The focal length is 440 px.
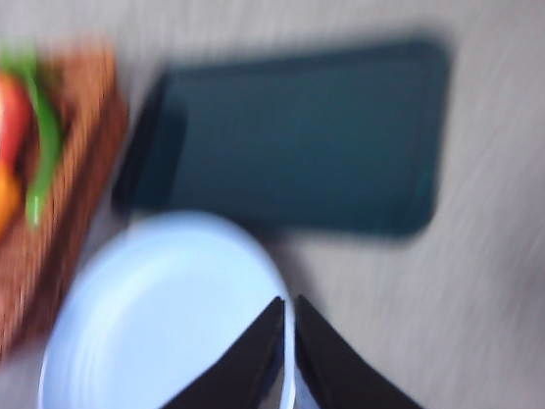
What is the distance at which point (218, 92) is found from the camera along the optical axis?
0.386 m

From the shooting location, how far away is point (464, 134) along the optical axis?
11.00 inches

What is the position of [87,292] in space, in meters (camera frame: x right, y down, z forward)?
(-0.137, 0.066, 0.337)

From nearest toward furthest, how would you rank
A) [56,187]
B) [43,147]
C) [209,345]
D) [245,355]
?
[245,355], [209,345], [56,187], [43,147]

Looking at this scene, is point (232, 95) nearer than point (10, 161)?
Yes

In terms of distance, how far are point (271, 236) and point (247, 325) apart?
0.062m

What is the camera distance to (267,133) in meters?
0.344

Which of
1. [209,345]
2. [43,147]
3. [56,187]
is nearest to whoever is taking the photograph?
[209,345]

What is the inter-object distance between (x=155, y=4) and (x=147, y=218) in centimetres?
26.8

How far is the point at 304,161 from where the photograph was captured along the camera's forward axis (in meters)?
0.320

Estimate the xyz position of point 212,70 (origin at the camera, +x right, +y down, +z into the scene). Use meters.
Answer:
(-0.054, -0.121, 0.403)

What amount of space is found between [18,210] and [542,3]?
0.452m

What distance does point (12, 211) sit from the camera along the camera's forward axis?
409mm

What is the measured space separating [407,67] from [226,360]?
281 mm

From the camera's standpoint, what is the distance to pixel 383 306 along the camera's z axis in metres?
0.261

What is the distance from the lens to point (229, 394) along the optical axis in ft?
0.244

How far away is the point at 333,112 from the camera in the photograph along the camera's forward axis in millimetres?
324

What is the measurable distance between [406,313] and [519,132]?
129 millimetres

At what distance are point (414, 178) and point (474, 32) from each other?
0.118 m

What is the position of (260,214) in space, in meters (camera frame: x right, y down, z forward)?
(-0.009, 0.007, 0.320)

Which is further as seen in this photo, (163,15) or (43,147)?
(163,15)

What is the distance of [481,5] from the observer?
12.24 inches

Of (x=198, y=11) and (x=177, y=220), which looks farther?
(x=198, y=11)
